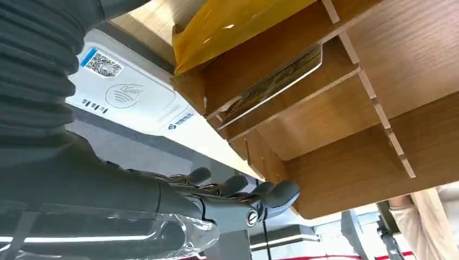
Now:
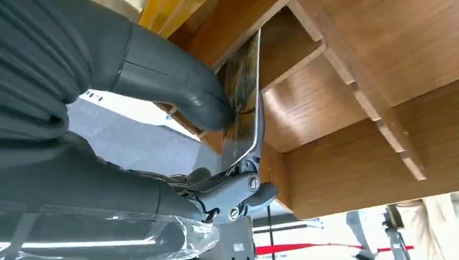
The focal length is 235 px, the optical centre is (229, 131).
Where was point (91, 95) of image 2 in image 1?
[92, 105]
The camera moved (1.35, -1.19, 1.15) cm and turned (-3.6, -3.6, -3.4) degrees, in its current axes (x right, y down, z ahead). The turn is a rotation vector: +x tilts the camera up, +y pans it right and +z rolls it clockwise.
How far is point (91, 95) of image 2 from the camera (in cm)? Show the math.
Same point in image 1: (92, 105)
Lens distortion: small
Corrected for the turn = (92, 105) rotated by (3.6, 3.6, 3.4) degrees = (112, 84)
Shift in x = 112 - 91 = 21 px
Pixels from centre = 112 - 229 = -117 px
Depth = (focal length * move right - pixels from centre * move ahead) / shift = (235 * 1.35 - (-117) * 1.15) / 21 = (317.25 - (-134.55)) / 21 = 451.8 / 21 = 21.5 cm
